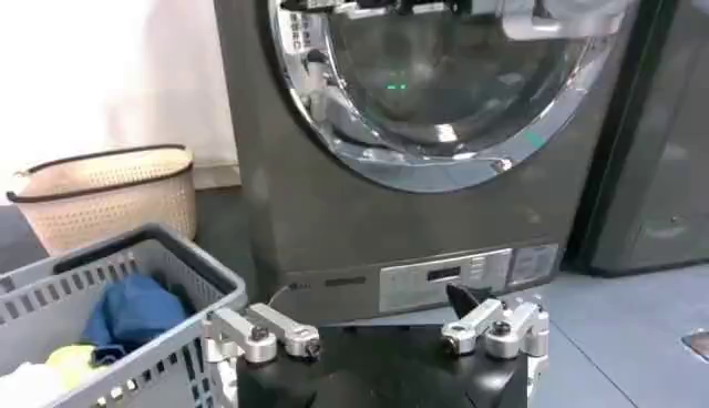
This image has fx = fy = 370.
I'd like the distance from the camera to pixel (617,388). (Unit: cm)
Close to 59.8 centimeters.
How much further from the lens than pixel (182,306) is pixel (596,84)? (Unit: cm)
That's about 9.5 centimeters.
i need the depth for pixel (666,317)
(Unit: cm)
Somewhere near 74.6 centimeters.
